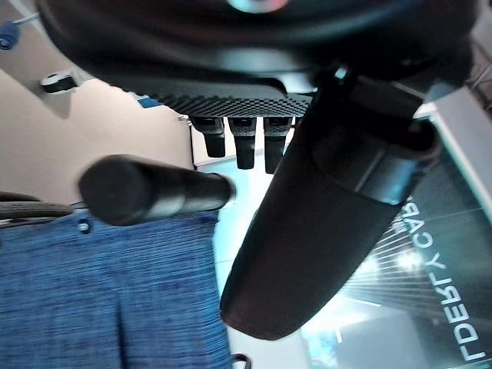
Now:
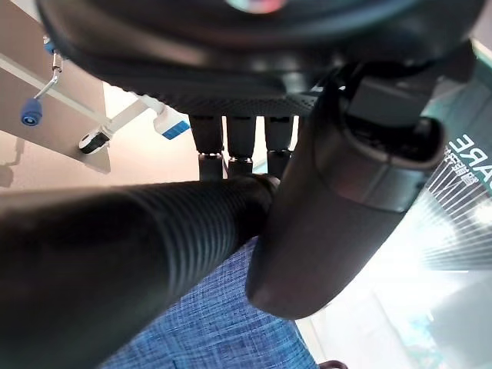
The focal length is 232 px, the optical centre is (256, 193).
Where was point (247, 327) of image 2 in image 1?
[187, 275]
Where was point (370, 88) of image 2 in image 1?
on the gripper
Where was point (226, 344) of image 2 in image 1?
[167, 285]
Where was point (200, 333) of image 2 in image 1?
[148, 274]
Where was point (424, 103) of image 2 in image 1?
on the gripper
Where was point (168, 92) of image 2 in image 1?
on the gripper
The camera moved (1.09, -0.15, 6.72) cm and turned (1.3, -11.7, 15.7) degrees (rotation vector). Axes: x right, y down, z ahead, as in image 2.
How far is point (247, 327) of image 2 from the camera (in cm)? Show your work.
Match in image 1: (187, 275)
Lens distortion: small
Without the rotation = (187, 275) rotated by (-1.3, 11.7, -15.7) degrees = (260, 287)
Parallax in y = 287 − 327 = -40 px
Pixels from centre = 287 − 193 = 94 px
Depth = (focal length × move down − pixels from centre × move ahead) ÷ parallax = (232 × (-0.15) − 94 × 6.72) ÷ (-40) = (-34.8 − 631.68) ÷ (-40) = -666.48 ÷ (-40) = 16.7 cm
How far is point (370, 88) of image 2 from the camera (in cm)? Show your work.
Match in image 1: it moves with the camera, so can't triangulate
Depth by eye ≈ 4.5 cm
